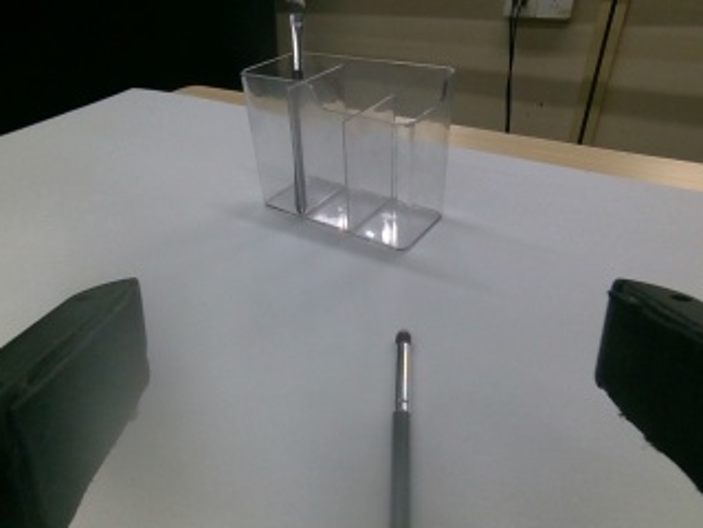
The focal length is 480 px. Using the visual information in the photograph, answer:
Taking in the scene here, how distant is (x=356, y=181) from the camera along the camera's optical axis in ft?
0.97

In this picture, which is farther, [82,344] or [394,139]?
[394,139]

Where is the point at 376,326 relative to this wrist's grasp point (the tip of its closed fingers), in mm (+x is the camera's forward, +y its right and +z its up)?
(142, 10, -27)

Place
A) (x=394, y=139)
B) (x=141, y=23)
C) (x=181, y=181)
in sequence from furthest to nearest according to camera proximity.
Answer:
(x=141, y=23) → (x=181, y=181) → (x=394, y=139)

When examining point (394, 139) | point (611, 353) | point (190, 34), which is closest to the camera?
point (611, 353)

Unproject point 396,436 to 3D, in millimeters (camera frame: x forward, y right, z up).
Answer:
(200, 19, -72)

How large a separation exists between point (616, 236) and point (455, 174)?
0.422 feet

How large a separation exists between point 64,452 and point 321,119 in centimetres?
25.2

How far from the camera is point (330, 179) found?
0.31 m

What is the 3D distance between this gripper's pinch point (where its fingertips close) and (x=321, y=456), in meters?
0.11

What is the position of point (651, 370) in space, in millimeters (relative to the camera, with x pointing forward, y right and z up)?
(79, 49, -17)

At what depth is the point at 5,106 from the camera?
0.88 m

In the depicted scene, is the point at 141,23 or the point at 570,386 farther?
the point at 141,23

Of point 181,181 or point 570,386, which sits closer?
point 570,386

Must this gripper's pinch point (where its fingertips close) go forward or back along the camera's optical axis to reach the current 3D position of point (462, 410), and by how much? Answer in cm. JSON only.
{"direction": "forward", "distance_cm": 9.8}

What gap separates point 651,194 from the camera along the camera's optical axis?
0.35m

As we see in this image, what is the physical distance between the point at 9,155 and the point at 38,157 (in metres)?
0.04

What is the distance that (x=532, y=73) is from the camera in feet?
4.57

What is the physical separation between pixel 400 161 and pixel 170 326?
159 millimetres

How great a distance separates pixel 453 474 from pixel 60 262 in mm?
285

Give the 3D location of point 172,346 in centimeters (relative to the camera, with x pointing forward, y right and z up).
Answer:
(24.9, -9.5, -4.4)

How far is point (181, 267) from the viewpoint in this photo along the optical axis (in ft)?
1.01

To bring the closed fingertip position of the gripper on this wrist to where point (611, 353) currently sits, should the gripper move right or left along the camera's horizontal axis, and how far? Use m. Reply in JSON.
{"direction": "right", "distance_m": 0.043}

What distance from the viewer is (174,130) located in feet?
1.68

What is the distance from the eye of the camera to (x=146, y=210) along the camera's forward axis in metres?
0.37

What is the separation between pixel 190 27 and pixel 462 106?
846mm

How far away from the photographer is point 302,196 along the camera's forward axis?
33.4cm
